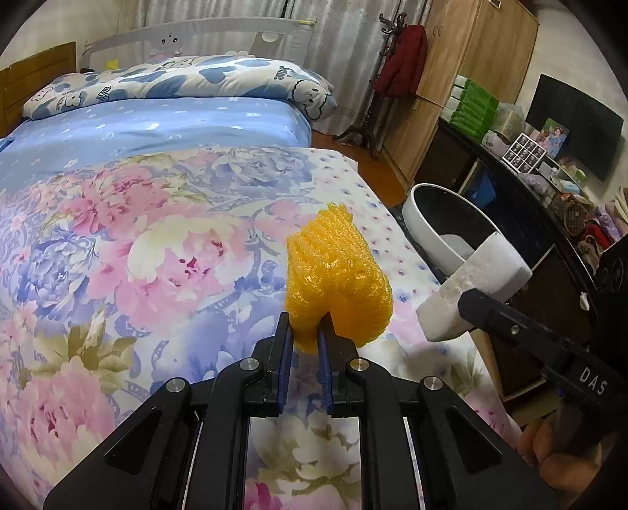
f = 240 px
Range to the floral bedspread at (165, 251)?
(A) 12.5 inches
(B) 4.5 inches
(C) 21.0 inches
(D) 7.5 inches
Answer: (D) 7.5 inches
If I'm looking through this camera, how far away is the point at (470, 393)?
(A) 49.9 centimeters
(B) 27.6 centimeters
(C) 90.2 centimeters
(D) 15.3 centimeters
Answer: (D) 15.3 centimeters
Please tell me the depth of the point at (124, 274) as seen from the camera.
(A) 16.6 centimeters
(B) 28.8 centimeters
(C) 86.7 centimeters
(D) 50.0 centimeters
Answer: (A) 16.6 centimeters
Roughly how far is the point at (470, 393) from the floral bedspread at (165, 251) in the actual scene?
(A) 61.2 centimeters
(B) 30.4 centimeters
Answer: (B) 30.4 centimeters
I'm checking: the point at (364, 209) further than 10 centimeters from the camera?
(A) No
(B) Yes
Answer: (B) Yes
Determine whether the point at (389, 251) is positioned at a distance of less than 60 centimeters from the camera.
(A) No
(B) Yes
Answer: (B) Yes
